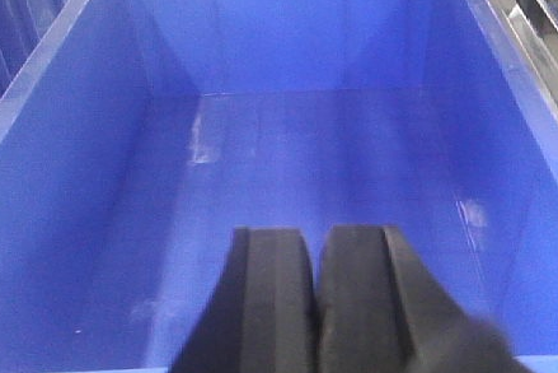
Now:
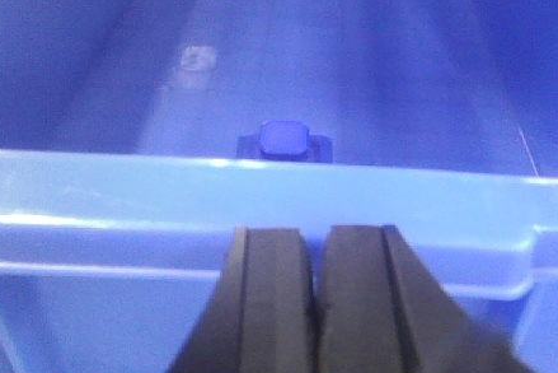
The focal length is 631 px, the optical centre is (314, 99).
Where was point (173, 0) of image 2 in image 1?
[178, 118]
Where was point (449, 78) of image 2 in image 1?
[405, 176]
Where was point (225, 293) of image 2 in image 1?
on the gripper
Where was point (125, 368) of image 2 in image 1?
out of view
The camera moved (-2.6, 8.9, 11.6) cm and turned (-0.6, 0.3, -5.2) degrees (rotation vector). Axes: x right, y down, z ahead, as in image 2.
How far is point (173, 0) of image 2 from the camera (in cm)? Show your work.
Same point in image 1: (178, 118)
Lens distortion: small
With the camera's turn undone = (178, 118) rotated by (0.6, -0.3, 5.2) degrees = (174, 99)
Shift in y = 99 - 0 = 99 px
Pixels from centre = 99 - 99 = 0 px
Depth = (focal length * move down - pixels from centre * move ahead) / shift = (631 * 8.9 - 0 * 11.6) / 99 = (5615.9 - 0) / 99 = 5615.9 / 99 = 56.7 cm
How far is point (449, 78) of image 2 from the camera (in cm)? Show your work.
Same point in image 1: (405, 176)
Lens distortion: small
With the camera's turn undone = (405, 176) rotated by (0.6, -0.3, 5.2) degrees = (394, 177)
Shift in y = 177 - 78 = 99 px
Pixels from centre = 177 - 99 = 78 px
Depth = (focal length * move down - pixels from centre * move ahead) / shift = (631 * 8.9 - 78 * 11.6) / 99 = (5615.9 - 904.8) / 99 = 4711.1 / 99 = 47.6 cm
